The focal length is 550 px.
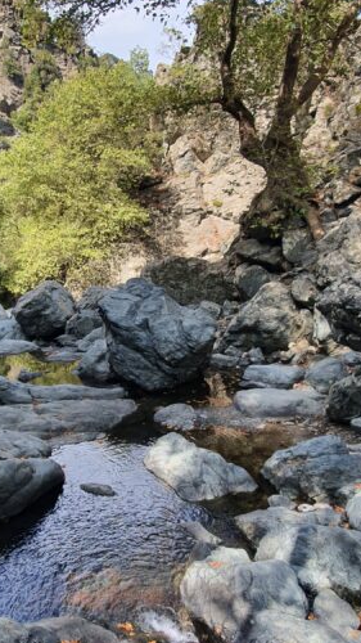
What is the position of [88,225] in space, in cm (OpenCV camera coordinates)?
(-544, -536, 3191)

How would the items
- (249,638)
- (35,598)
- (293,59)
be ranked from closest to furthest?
(249,638)
(35,598)
(293,59)

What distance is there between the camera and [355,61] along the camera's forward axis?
2882cm

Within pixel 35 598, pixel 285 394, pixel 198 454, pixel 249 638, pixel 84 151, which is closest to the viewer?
pixel 249 638

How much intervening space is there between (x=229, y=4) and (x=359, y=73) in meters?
9.84

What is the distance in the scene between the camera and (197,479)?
971cm

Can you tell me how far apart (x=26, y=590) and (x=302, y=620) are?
3.42 m

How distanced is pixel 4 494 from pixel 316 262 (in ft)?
46.4

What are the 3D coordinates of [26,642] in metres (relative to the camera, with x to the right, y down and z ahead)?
(-1.51, 3.14, 4.97)

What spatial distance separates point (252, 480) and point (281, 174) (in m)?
14.2

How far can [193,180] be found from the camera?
35968 mm

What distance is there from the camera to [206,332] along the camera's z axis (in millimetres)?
15785

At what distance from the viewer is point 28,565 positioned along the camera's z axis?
717cm

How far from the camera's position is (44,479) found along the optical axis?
900 cm

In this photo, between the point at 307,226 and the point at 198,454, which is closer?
the point at 198,454

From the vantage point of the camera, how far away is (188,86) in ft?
70.1

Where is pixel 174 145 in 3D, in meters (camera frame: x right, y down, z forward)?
(-0.63, -11.26, 37.45)

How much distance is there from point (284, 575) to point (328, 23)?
17.0m

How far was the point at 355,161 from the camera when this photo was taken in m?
21.9

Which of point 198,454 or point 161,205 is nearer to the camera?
point 198,454

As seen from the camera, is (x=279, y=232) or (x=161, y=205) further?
(x=161, y=205)

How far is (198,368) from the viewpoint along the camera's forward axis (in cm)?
1620

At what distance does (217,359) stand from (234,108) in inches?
370
